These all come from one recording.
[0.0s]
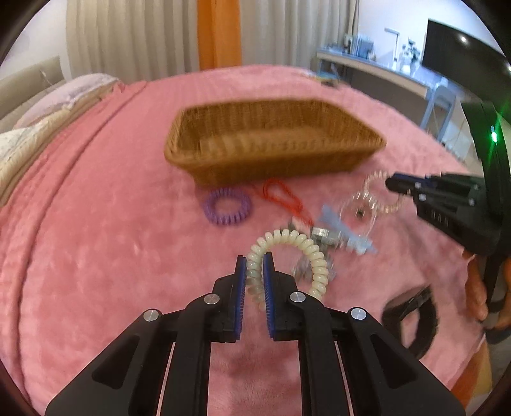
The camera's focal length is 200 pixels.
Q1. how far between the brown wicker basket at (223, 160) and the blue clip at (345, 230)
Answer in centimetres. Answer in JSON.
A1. {"estimate_cm": 13.8}

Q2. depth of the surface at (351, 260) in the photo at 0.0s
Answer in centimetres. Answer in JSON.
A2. {"estimate_cm": 16.9}

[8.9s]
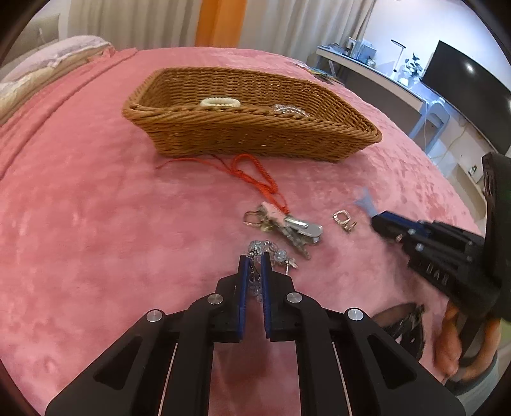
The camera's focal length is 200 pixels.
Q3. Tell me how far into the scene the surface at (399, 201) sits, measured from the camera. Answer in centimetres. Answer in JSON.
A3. {"estimate_cm": 21.6}

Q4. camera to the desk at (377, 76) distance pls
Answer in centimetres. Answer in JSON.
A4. {"estimate_cm": 98.3}

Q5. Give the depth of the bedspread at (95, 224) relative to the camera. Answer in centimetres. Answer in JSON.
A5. {"estimate_cm": 11.8}

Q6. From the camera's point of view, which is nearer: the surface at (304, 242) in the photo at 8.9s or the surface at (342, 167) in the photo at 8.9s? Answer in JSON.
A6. {"estimate": "surface at (304, 242) in the photo at 8.9s"}

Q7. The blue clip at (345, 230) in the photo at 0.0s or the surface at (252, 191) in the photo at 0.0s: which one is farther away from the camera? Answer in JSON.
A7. {"estimate": "surface at (252, 191) in the photo at 0.0s"}

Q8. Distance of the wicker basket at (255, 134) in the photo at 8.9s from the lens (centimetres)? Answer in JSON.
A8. {"estimate_cm": 17.1}

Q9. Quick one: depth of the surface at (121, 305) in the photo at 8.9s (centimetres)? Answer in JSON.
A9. {"estimate_cm": 9.0}

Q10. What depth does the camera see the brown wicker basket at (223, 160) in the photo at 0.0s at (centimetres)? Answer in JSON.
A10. {"estimate_cm": 17.5}

